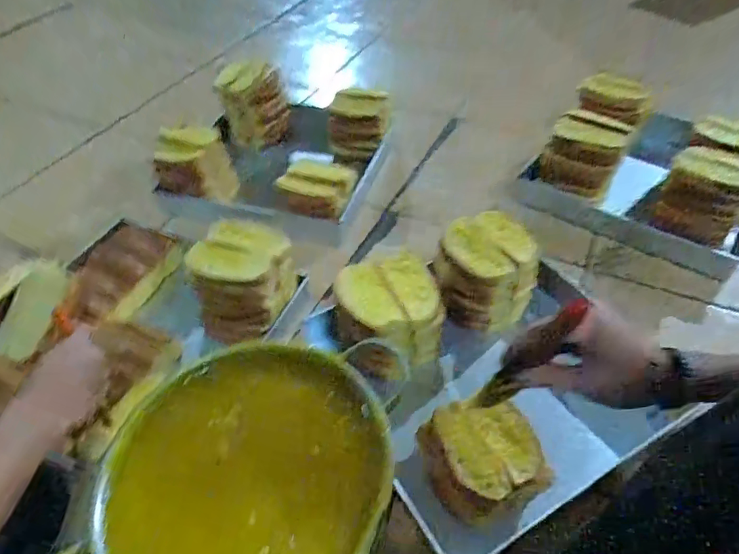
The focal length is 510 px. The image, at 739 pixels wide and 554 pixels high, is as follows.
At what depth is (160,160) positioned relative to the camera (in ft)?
3.17

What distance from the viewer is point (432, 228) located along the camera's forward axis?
3.278ft

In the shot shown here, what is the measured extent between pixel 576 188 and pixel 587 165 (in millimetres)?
52

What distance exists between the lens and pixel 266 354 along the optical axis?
22.94 inches

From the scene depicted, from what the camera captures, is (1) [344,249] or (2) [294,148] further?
(2) [294,148]

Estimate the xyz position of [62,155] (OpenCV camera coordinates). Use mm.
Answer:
(-765, -303, 1275)

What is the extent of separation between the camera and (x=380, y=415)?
1.801ft

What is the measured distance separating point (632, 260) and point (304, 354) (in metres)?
0.65

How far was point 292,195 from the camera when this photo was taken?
96.8 centimetres

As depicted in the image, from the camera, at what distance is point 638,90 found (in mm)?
1060

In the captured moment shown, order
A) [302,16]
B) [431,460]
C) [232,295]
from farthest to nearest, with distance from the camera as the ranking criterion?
[302,16] > [232,295] > [431,460]

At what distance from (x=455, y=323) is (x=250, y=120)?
2.283 feet

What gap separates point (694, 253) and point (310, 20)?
1880mm

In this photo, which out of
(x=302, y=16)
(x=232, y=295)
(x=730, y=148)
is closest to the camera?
(x=232, y=295)

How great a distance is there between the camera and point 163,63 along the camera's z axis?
131.6cm

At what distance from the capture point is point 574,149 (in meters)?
0.99

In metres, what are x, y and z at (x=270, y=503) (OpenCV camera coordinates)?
(-0.094, 0.214, 0.485)

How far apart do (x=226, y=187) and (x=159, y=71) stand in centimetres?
57.1

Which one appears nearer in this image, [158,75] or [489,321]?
[489,321]

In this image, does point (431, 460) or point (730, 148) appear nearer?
point (431, 460)

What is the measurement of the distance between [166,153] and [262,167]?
0.888 feet

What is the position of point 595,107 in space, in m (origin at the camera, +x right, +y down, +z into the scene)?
(0.448, -0.335, 1.016)

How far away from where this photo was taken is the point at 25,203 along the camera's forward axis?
1321 mm
